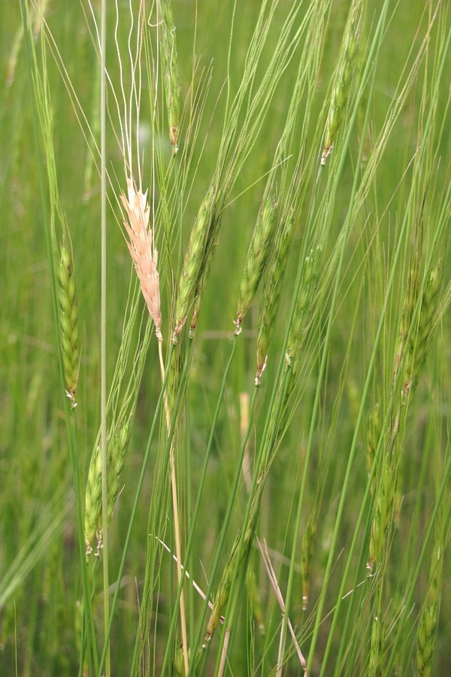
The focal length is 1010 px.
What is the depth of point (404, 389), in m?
0.363
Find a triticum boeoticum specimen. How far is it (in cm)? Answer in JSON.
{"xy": [273, 292], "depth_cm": 35.2}
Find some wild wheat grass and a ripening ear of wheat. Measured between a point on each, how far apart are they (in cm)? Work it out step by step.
Wild wheat grass: pixel (68, 323), depth ≈ 34.6 cm
Ripening ear of wheat: pixel (143, 248), depth ≈ 35.2 cm
Offset across the image ≈ 3.6 cm
Depth offset = 35.2 − 34.6 = 0.6 cm
Total distance = √(offset across the image² + depth offset²) = √(3.6² + 0.6²) = 3.6 cm
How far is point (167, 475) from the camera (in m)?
0.356
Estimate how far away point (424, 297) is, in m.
0.363
